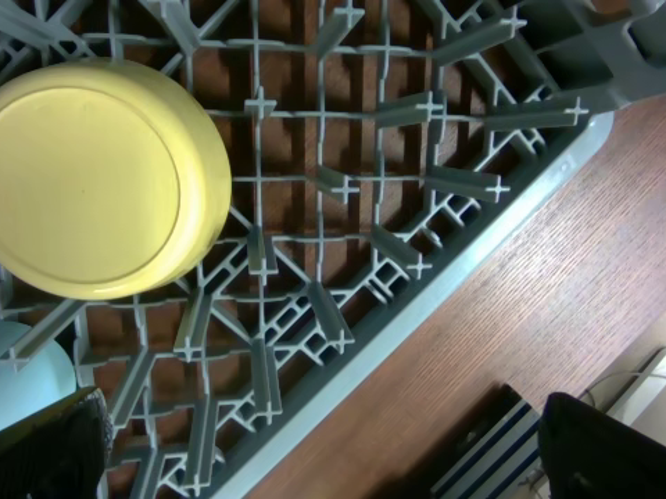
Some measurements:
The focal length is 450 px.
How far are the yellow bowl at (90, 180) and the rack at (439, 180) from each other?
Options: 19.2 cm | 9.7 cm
19.2 cm
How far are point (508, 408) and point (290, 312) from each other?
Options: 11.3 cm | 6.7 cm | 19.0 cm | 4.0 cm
19.0 cm
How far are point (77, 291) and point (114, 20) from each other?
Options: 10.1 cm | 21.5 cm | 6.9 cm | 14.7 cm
14.7 cm
